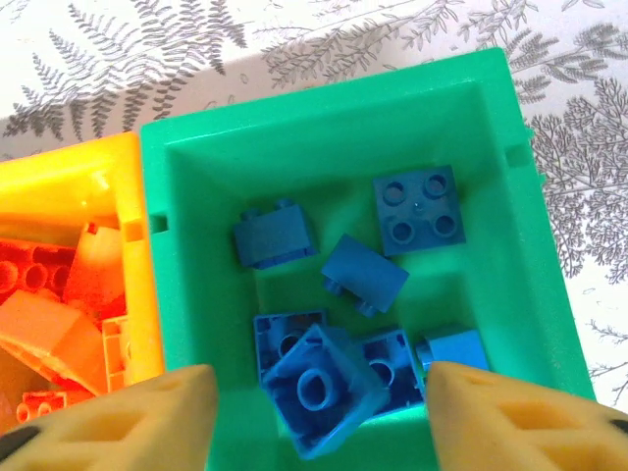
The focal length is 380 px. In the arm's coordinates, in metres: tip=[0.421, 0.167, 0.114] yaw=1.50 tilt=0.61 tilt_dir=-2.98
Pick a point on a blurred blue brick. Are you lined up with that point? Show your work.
Blurred blue brick: pixel (322, 391)
Where the gripper would land, going straight down: (342, 351)
Offset right in the image ≈ -0.008 m
Offset up in the image ≈ -0.015 m
Image right, in the arm's axes = (cos(yaw), sin(yaw)) = (cos(1.50), sin(1.50)) = (0.071, 0.997)
Image up, in the arm's axes = (-sin(yaw), cos(yaw)) = (-0.997, 0.071)
Move = offset right × image right + offset up × image up = -0.008 × (0.071, 0.997) + (-0.015) × (-0.997, 0.071) = (0.014, -0.009) m
Target = tip + move = (0.421, 0.167) + (0.014, -0.009) = (0.435, 0.158) m
Length of the move = √(0.014² + (-0.009)²) = 0.017 m
Lined up (within 0.02 m)? 0.017 < 0.02, so yes
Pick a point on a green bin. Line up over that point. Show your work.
Green bin: pixel (325, 147)
Where the gripper would land, going straight down: (342, 351)
Offset right in the image ≈ -0.003 m
Offset up in the image ≈ 0.075 m
Image right, in the arm's axes = (cos(yaw), sin(yaw)) = (cos(1.50), sin(1.50)) = (0.071, 0.997)
Image up, in the arm's axes = (-sin(yaw), cos(yaw)) = (-0.997, 0.071)
Move = offset right × image right + offset up × image up = -0.003 × (0.071, 0.997) + 0.075 × (-0.997, 0.071) = (-0.075, 0.002) m
Target = tip + move = (0.421, 0.167) + (-0.075, 0.002) = (0.346, 0.169) m
Length of the move = √((-0.075)² + 0.002²) = 0.075 m
Lined up to begin with (within 0.02 m)? 0.075 ≥ 0.02, so no
